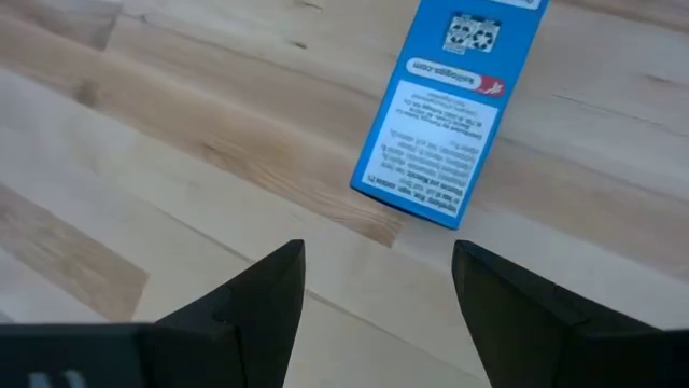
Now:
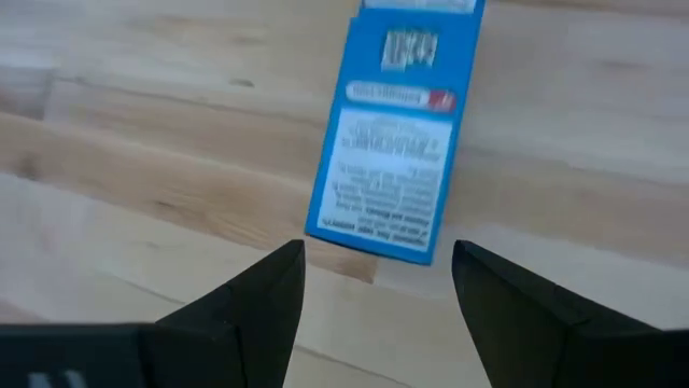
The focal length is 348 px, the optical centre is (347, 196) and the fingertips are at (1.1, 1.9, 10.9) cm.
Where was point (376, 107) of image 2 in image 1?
[432, 83]
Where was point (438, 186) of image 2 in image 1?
[476, 162]
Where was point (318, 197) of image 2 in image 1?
[366, 155]
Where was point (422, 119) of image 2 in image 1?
[472, 100]
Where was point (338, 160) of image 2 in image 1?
[389, 124]
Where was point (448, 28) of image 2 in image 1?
[510, 21]
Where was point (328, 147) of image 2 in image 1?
[383, 112]
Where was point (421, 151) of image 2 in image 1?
[466, 129]
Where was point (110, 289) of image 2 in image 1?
[149, 218]
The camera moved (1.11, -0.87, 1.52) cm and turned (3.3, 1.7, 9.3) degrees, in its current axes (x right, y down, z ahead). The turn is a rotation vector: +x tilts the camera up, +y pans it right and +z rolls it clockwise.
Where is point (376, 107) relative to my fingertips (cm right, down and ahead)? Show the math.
Same point in image 1: (432, 83)
Lens distortion: small
With the camera's turn undone = (432, 83) rotated by (-3.3, -1.7, -9.3) degrees = (403, 94)
Shift in x = 403 − 376 = 27 px
Pixels from centre = 403 − 347 = 56 px
Depth = (focal length × move right − pixels from centre × move ahead) / shift = (348 × 1.11 − 56 × 1.52) / 27 = (386.28 − 85.12) / 27 = 301.16 / 27 = 11.2 cm
Right of the camera = (x − centre x) × depth / focal length = (376 − 347) × 11.2 / 348 = 0.9 cm
Down from the camera = (y − centre y) × depth / focal length = (107 − 196) × 11.2 / 348 = -2.9 cm
Offset = (right, down, depth) − fingertips = (0.9, -2.9, 11.2) − (1.1, 1.9, 10.9) = (-0.2, -4.8, 0.3) cm
Between the fingers? no
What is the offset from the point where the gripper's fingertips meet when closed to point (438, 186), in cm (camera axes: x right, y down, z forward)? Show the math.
Same point in image 1: (476, 162)
Lens distortion: small
With the camera's turn undone = (476, 162) rotated by (-3.3, -1.7, -9.3) degrees = (458, 163)
Shift in y = 163 − 186 = -23 px
Pixels from centre = 163 − 196 = -33 px
Depth = (focal length × move down − pixels from centre × move ahead) / shift = (348 × (-0.87) − (-33) × 1.52) / (-23) = (-302.76 − (-50.16)) / (-23) = -252.6 / (-23) = 11.0 cm
Right of the camera = (x − centre x) × depth / focal length = (438 − 347) × 11.0 / 348 = 2.9 cm
Down from the camera = (y − centre y) × depth / focal length = (186 − 196) × 11.0 / 348 = -0.3 cm
Offset = (right, down, depth) − fingertips = (2.9, -0.3, 11.0) − (1.1, 1.9, 10.9) = (1.8, -2.2, 0.1) cm
Between the fingers? no
